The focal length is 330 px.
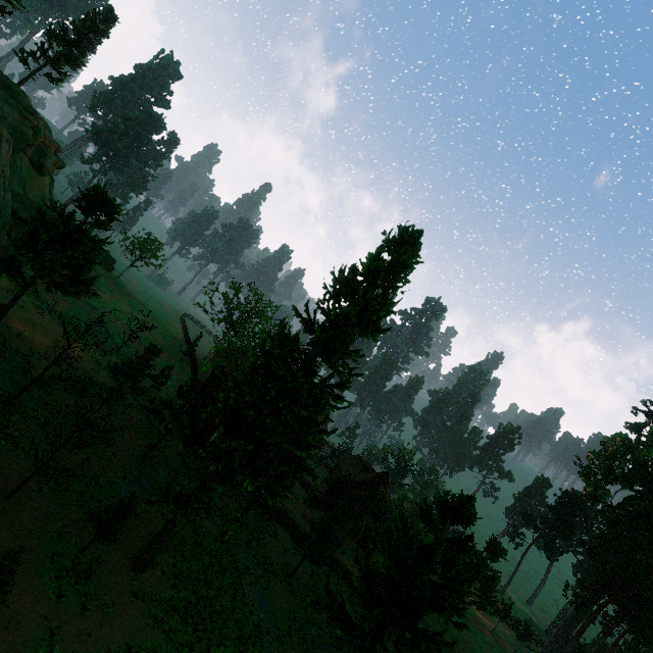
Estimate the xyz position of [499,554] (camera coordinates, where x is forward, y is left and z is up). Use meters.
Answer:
(38.16, -20.21, -26.65)

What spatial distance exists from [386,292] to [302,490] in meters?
33.7

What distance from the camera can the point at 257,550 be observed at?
2539cm

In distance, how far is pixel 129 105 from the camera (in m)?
77.2

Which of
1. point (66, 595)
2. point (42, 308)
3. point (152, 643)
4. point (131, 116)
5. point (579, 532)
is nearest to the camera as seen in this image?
point (66, 595)

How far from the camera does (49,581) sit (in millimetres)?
14391

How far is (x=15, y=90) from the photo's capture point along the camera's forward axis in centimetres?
3394

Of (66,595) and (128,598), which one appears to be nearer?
(66,595)

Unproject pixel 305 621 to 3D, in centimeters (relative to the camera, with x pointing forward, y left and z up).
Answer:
(2250, 144, -2036)

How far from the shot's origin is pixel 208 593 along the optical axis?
19672mm

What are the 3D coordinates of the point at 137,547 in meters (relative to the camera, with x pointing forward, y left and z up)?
(18.94, 10.98, -12.81)

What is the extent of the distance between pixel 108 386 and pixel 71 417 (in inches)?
298

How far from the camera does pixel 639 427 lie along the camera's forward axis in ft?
176

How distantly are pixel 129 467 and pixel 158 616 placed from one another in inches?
365

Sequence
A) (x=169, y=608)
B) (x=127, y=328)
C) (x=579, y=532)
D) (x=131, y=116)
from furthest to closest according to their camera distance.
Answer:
(x=131, y=116)
(x=579, y=532)
(x=127, y=328)
(x=169, y=608)

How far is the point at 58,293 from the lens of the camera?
34.5m

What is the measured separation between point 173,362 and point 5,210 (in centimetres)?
2592

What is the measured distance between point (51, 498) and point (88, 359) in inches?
629

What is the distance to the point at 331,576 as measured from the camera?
99.6 feet

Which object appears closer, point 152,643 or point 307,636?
point 152,643

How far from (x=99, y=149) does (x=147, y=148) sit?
952cm

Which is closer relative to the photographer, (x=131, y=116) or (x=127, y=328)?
(x=127, y=328)

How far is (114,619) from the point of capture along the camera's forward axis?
15.2 meters
